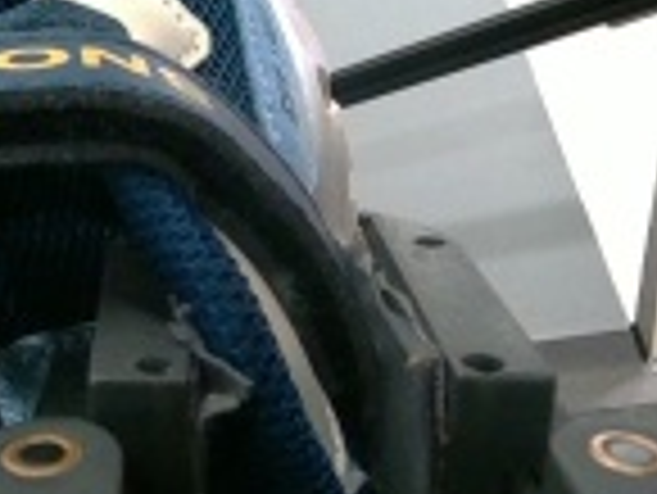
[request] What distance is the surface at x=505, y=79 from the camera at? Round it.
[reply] The camera is separated from the surface at x=505, y=79 by 67 inches.
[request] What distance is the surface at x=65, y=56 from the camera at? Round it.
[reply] The camera is separated from the surface at x=65, y=56 by 3 inches.
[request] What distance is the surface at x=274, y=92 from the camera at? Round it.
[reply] The camera is separated from the surface at x=274, y=92 by 5 inches.
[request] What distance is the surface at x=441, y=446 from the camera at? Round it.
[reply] The camera is separated from the surface at x=441, y=446 by 3 inches.
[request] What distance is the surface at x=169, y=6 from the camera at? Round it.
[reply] The camera is separated from the surface at x=169, y=6 by 4 inches.
